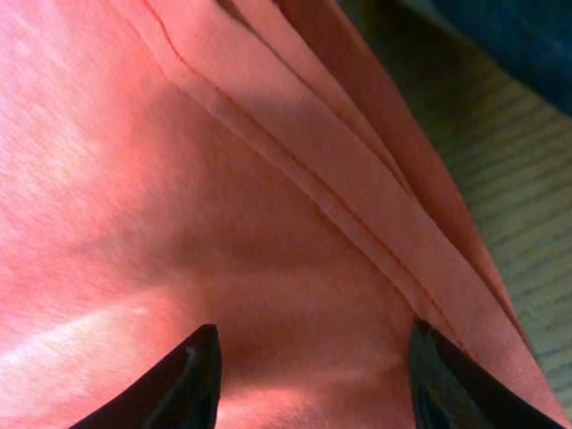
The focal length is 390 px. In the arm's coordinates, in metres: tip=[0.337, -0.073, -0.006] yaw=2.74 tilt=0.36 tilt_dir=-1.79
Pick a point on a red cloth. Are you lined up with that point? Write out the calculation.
Red cloth: pixel (192, 179)
Spot straight below the gripper: (312, 347)
Error right in the image: about -0.031 m
Error up in the image: about 0.043 m
Image right, in the arm's axes = (cos(yaw), sin(yaw)) = (cos(2.74), sin(2.74)) = (-0.920, 0.391)
Image up, in the arm's axes = (-sin(yaw), cos(yaw)) = (-0.391, -0.920)
Move = error right * image right + error up * image up = -0.031 * (-0.920, 0.391) + 0.043 * (-0.391, -0.920) = (0.012, -0.052) m
New position = tip + move = (0.337, -0.073) + (0.012, -0.052) = (0.349, -0.125) m
Distance to move = sqrt(0.012^2 + (-0.052)^2) = 0.053 m
Lined up (within 0.02 m)? 0.053 >= 0.02, so no
